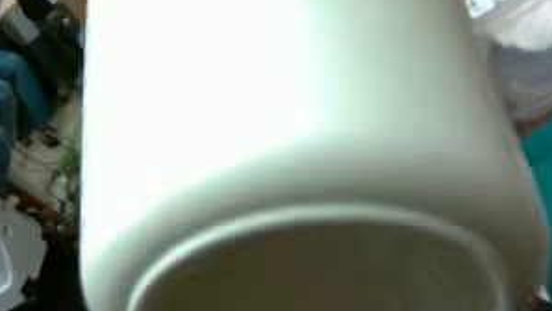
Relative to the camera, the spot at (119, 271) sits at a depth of 2.6 in.
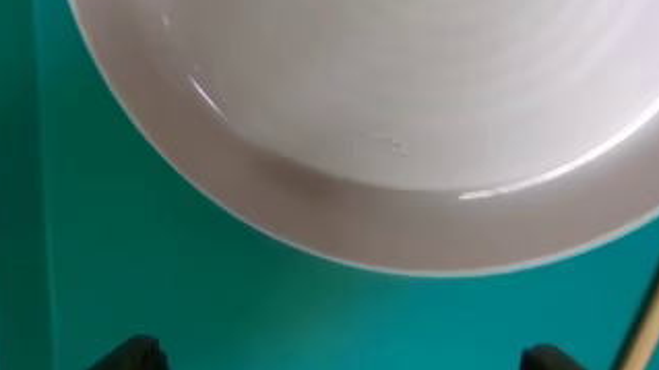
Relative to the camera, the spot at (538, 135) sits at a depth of 7.2 in.
